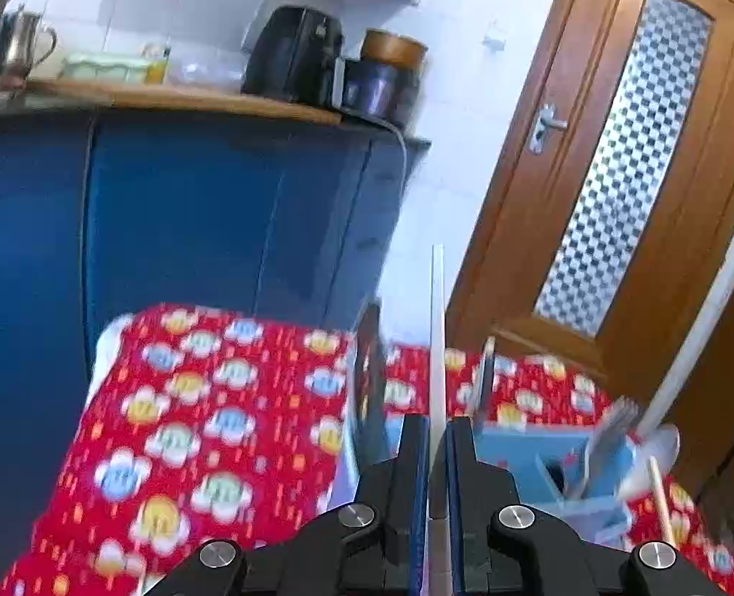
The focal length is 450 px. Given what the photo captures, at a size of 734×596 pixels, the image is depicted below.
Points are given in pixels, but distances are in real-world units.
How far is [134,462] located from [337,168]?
3.171 ft

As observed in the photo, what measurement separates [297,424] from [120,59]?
954 millimetres

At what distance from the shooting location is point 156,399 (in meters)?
0.337

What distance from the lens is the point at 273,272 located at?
42.42 inches

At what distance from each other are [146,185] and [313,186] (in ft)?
1.650

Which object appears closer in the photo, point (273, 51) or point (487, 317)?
point (273, 51)

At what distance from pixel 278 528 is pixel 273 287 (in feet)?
2.836

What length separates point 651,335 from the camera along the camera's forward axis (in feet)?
4.455

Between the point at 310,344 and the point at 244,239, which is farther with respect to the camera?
the point at 244,239

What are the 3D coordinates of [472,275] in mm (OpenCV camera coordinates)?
(381, -81, 1599)

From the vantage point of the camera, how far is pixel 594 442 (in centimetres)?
25.5

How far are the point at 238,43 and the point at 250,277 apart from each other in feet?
2.570

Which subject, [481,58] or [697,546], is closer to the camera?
[697,546]

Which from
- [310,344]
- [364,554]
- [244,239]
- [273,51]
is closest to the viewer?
[364,554]

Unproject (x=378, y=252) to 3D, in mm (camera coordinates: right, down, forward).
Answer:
(41, -164, 1630)

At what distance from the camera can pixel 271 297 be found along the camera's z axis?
3.640ft

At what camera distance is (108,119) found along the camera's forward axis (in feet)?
1.654

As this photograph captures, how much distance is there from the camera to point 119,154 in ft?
1.808

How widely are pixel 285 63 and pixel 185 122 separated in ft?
1.821

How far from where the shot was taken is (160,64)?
0.934 meters

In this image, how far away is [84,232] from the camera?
21.72 inches

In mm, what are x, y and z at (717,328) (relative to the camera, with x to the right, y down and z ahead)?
(1113, 91, 1118)

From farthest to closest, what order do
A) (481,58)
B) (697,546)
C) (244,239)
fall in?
(481,58) > (244,239) > (697,546)
